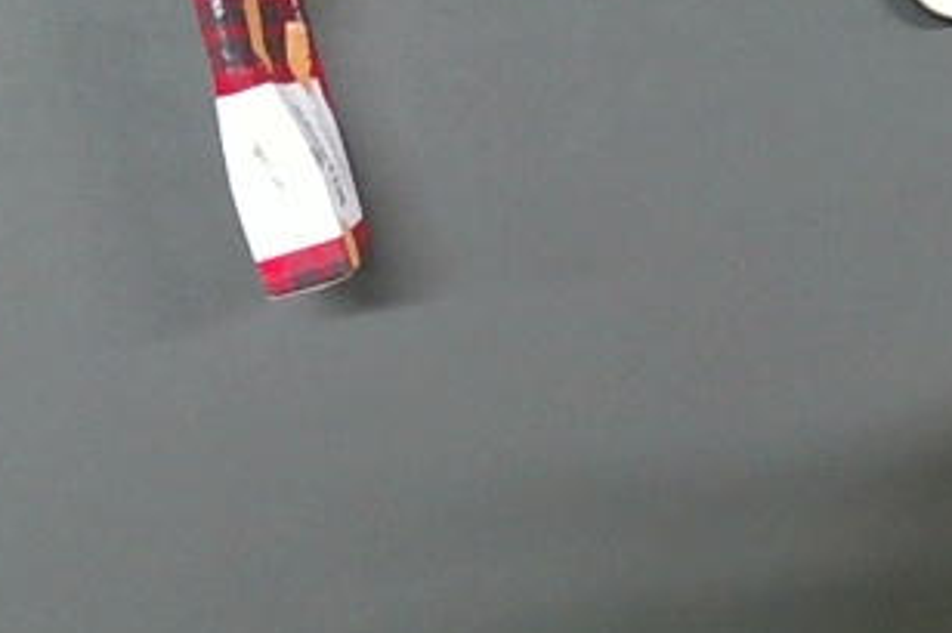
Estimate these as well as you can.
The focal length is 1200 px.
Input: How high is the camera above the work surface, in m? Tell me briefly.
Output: It's 0.646 meters up.
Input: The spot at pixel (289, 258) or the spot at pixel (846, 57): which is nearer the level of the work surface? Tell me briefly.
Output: The spot at pixel (846, 57) is lower.
